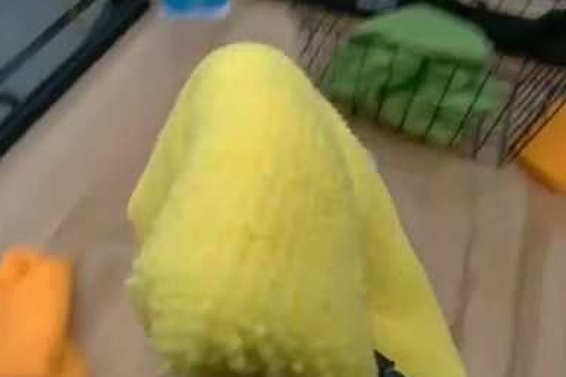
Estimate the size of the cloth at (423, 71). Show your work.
Actual size ≈ 18.7 cm
Endpoints: (348, 37), (499, 106)
Size in the image = √((499 − 348)² + (106 − 37)²) = 166 px
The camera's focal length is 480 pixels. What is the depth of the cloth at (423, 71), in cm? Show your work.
Depth = focal length × actual size ÷ size in the image = 480 × 18.7 ÷ 166 = 54.1 cm
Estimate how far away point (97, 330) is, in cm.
40.9
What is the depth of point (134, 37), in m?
0.65
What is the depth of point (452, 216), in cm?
49.3
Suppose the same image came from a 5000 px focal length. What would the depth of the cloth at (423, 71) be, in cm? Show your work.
Depth = focal length × actual size ÷ size in the image = 5000 × 18.7 ÷ 166 = 563.3 cm
